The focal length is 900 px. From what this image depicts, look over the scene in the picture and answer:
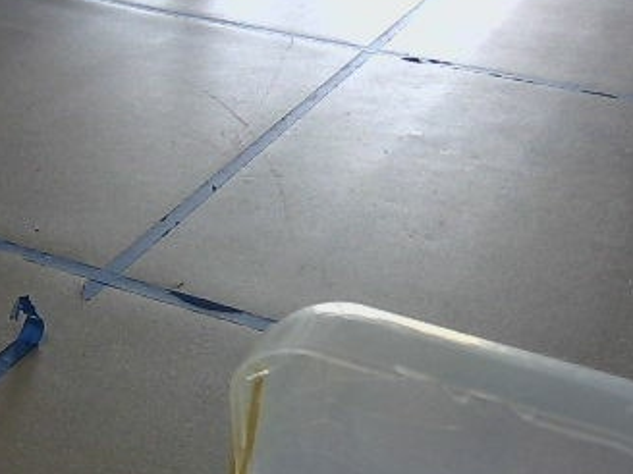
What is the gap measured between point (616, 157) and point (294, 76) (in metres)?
0.254

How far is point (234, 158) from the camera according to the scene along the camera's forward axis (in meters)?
0.585

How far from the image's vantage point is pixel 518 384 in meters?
0.179

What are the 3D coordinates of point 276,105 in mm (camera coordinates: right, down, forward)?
(-29, -97, 666)

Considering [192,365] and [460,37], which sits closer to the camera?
[192,365]

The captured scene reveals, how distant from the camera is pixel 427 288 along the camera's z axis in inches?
18.31

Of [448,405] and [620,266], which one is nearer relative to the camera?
[448,405]

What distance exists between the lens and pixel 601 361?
421 millimetres

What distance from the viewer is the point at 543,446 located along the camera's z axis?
0.727 feet

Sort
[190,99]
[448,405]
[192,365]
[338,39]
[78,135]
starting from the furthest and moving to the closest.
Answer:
[338,39], [190,99], [78,135], [192,365], [448,405]

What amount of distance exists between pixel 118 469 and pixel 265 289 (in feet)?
0.455

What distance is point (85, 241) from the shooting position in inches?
19.00

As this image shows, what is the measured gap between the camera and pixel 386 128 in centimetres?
64.4

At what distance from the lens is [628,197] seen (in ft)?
1.878

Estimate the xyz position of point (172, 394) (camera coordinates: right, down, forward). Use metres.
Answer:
(-0.062, 0.067, 0.380)

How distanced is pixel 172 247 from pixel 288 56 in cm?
32.2

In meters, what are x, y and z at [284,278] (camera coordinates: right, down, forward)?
(-0.017, 0.022, 0.465)

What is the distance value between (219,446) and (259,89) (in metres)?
0.389

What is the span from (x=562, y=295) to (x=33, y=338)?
0.872 ft

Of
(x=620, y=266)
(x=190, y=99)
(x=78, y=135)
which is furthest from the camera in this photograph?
(x=190, y=99)

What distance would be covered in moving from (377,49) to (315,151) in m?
0.226

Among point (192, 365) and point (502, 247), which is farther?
point (502, 247)

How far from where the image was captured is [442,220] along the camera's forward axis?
530 millimetres
